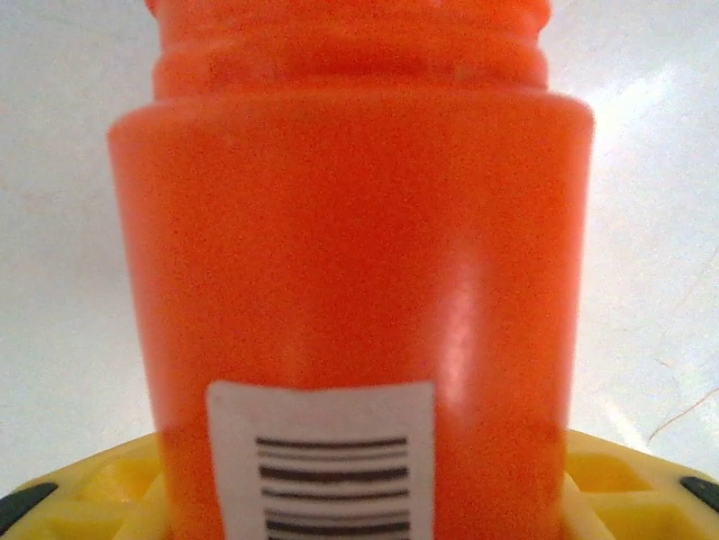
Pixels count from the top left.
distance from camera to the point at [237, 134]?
Close to 4.6 cm.
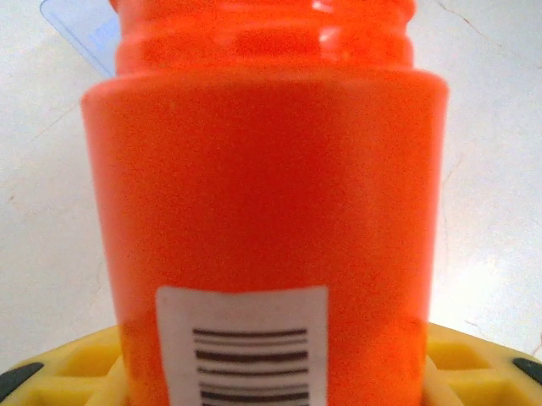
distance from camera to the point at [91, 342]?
Close to 7.0 cm.
